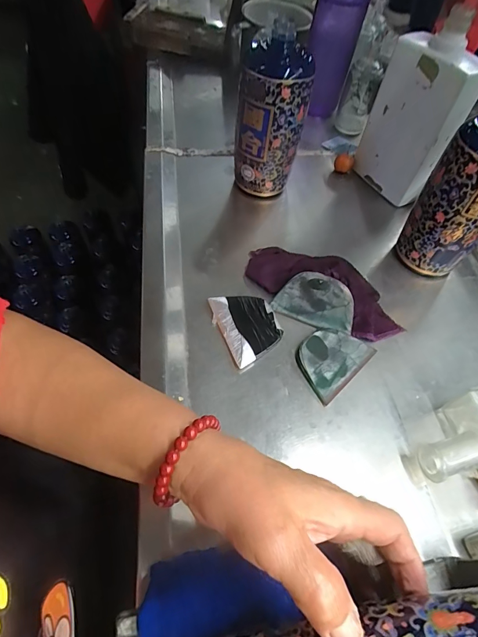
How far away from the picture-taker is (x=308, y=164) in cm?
57.1

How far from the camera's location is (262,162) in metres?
0.465

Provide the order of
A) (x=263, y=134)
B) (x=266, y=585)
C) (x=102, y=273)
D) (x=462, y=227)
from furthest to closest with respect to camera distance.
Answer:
1. (x=102, y=273)
2. (x=263, y=134)
3. (x=462, y=227)
4. (x=266, y=585)

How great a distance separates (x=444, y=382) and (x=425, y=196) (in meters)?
0.201

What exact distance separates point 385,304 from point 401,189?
0.190 m

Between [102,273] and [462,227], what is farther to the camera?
[102,273]

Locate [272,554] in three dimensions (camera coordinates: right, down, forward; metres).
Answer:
(0.015, 0.105, 0.165)

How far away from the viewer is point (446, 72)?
405 millimetres

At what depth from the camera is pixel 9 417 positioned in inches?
9.81

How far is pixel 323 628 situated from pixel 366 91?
2.258ft

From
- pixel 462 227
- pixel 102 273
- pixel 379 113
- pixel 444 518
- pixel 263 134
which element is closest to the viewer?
pixel 444 518

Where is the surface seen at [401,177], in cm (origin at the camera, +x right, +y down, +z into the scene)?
(22.1, -19.2, 50.1)

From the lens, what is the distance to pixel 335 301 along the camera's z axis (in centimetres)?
39.4

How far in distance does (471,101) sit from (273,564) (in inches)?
19.80

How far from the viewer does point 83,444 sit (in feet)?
0.763

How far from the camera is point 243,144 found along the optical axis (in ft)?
1.492

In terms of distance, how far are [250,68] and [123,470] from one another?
1.365 ft

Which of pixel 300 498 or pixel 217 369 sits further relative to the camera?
pixel 217 369

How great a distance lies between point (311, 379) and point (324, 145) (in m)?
0.419

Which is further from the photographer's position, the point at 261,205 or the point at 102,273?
the point at 102,273

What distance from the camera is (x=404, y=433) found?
34.3 cm

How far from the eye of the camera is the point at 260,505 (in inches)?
6.93

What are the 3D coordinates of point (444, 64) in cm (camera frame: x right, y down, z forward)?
(22.3, -27.7, 40.2)
